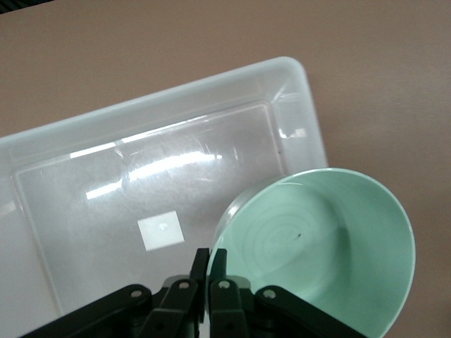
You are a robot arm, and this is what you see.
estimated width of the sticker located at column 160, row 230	0.04 meters
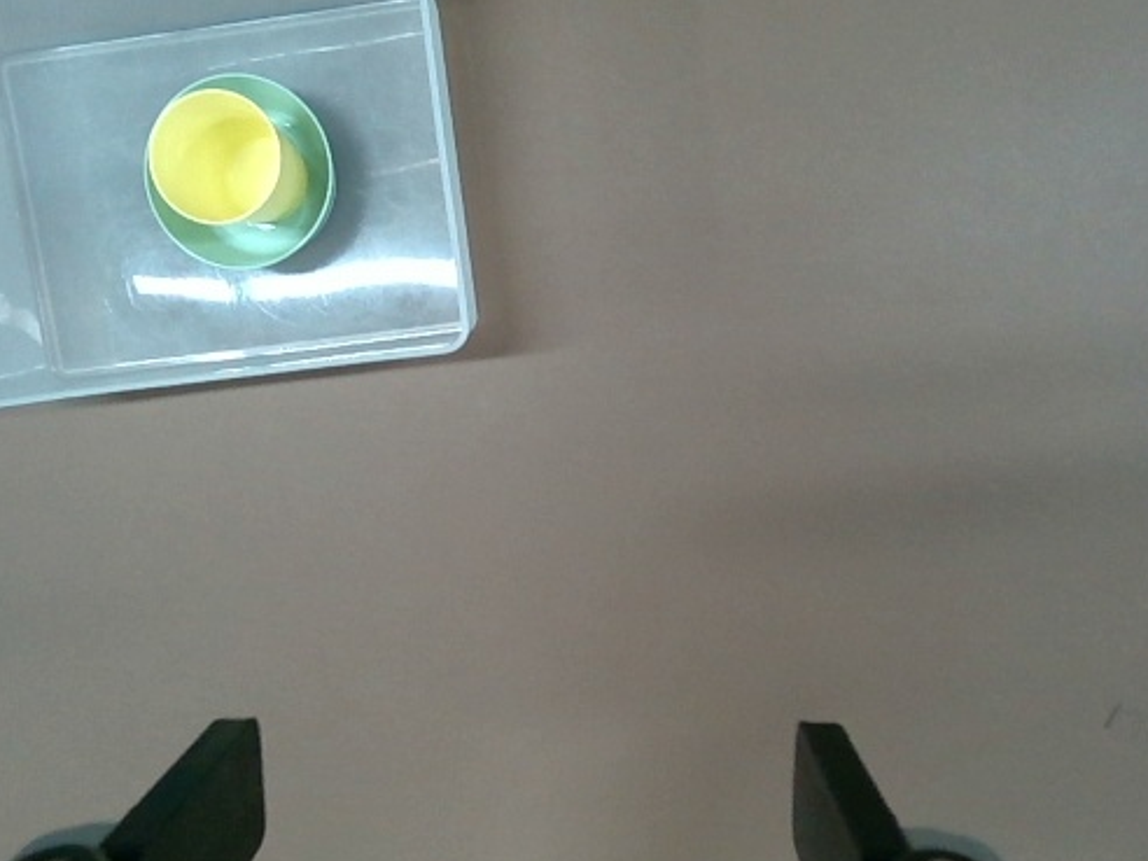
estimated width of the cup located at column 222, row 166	0.09 meters
